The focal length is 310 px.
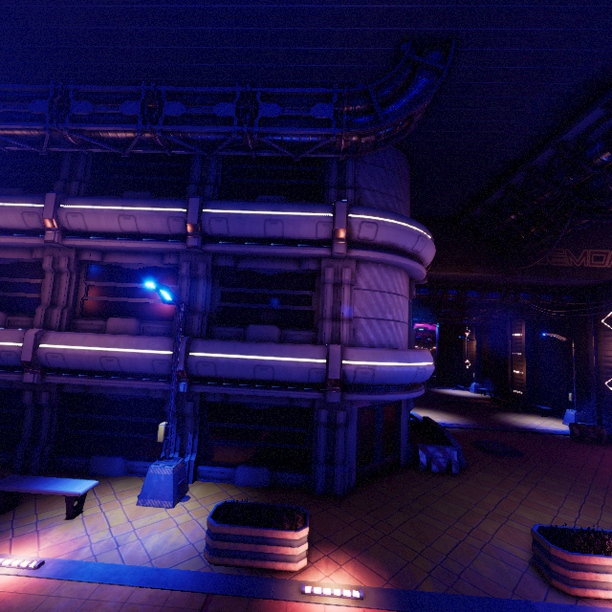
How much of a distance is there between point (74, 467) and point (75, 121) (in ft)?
35.5

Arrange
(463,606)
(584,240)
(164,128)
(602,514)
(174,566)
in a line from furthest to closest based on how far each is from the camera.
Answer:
(584,240), (602,514), (164,128), (174,566), (463,606)

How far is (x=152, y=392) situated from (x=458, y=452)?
12.0 metres

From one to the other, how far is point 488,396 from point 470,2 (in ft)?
109

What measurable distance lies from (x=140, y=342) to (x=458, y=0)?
12298 mm

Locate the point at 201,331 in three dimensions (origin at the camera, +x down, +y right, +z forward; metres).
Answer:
(0.87, -3.58, 10.45)

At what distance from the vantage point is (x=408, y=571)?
6609 millimetres

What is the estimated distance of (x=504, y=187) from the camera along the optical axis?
14.1 meters

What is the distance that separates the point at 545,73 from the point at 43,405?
18.7 metres

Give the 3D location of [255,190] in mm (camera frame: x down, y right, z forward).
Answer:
(-4325, -1884, 11484)

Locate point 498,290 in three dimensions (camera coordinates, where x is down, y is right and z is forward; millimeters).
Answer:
(-1110, 13558, 21531)

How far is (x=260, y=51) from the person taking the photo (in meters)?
8.44

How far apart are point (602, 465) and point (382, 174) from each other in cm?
1595

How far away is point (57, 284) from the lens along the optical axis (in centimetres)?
1105

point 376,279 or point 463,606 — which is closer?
point 463,606

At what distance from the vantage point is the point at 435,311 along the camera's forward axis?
76.3 feet

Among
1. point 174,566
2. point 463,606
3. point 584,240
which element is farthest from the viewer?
point 584,240

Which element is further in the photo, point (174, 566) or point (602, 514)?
point (602, 514)

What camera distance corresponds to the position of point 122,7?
7.48 metres

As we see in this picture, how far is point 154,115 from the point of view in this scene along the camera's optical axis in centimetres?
806

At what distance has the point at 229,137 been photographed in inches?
314

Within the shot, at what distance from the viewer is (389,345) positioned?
1093 cm

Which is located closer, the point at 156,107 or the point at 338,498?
the point at 156,107
